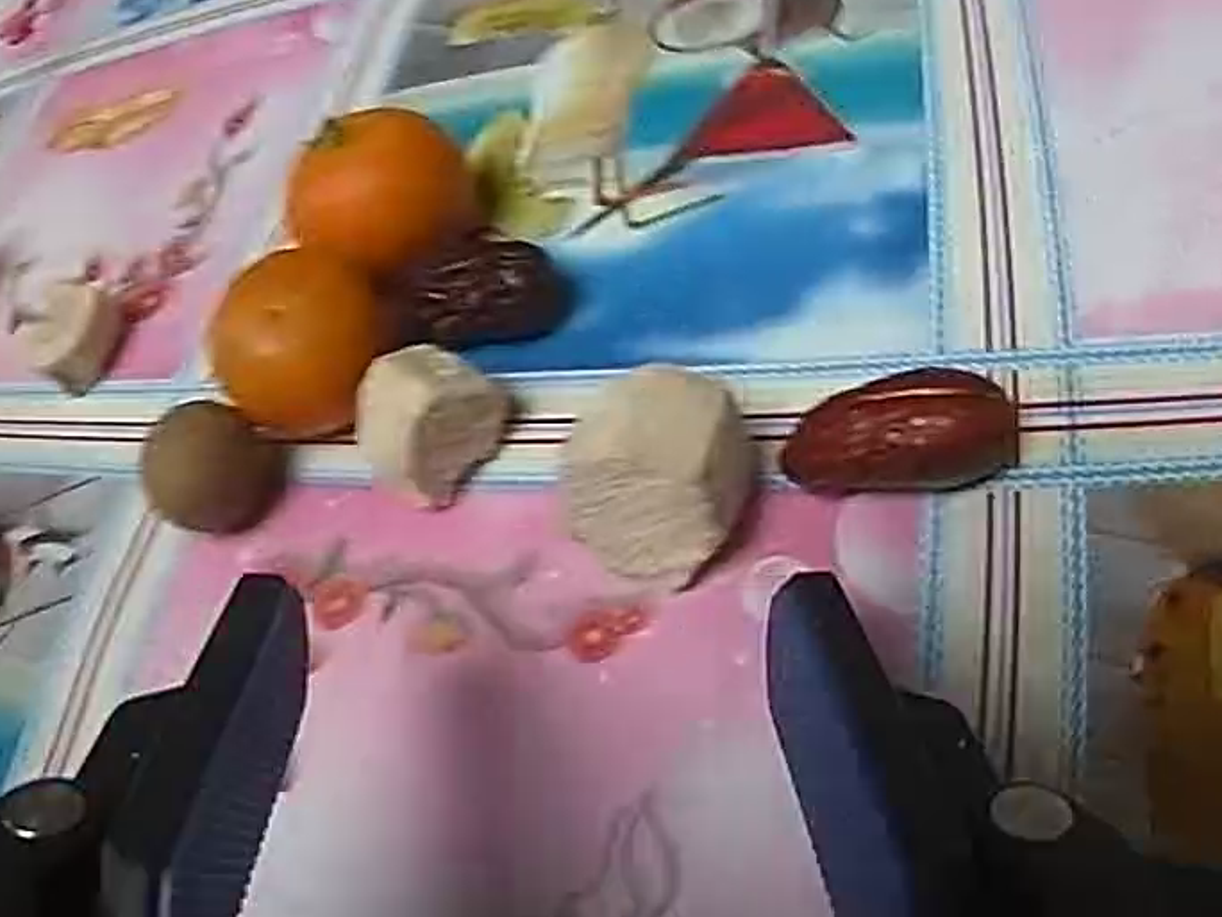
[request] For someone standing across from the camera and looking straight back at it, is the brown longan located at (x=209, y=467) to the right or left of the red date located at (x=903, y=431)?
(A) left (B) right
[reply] (B) right
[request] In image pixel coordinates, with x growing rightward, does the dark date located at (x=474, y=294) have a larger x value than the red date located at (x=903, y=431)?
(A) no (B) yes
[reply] (A) no
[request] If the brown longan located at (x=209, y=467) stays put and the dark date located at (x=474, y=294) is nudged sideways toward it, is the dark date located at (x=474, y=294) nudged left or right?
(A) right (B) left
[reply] (B) left
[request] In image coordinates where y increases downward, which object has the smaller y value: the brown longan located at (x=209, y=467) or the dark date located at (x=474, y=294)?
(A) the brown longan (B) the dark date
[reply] (B) the dark date
